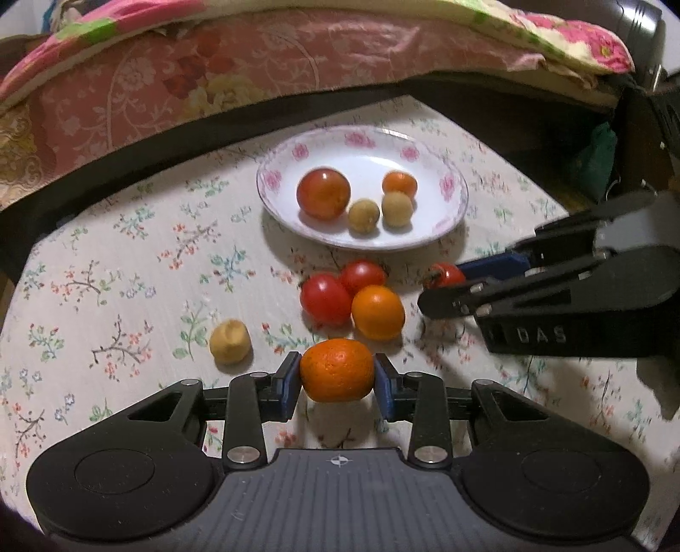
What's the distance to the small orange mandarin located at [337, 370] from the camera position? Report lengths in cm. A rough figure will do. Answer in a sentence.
The camera is separated from the small orange mandarin located at [337, 370] by 13 centimetres.
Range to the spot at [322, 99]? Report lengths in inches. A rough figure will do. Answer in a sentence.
The spot at [322, 99] has a depth from the camera of 14 inches.
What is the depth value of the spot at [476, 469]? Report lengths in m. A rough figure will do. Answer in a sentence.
The camera sees the spot at [476, 469] at a depth of 0.05 metres.
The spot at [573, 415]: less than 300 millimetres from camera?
Yes.
